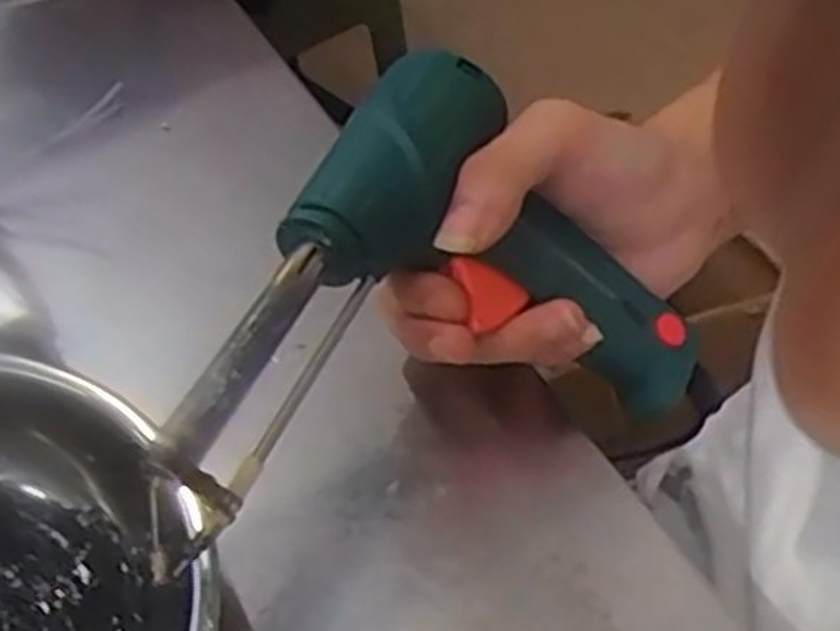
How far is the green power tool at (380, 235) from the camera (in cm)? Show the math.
Opposite edges: (147, 538), (694, 348)
True size parallel to the image plane ≈ 17.0 cm
Size in the image = √((694 − 147)² + (538 − 348)²) = 579 px
Focal length ≈ 1050 px
Distance from the camera = focal length × true size ÷ size in the image = 1050 × 17.0 ÷ 579 = 30.8 cm
